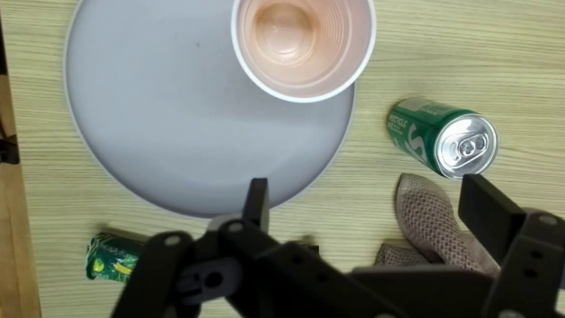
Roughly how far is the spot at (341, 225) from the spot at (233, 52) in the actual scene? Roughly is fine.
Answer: I get 218 mm.
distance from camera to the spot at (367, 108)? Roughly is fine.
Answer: It's roughly 364 mm from the lens.
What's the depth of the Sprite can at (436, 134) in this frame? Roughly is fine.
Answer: Maybe 268 mm.
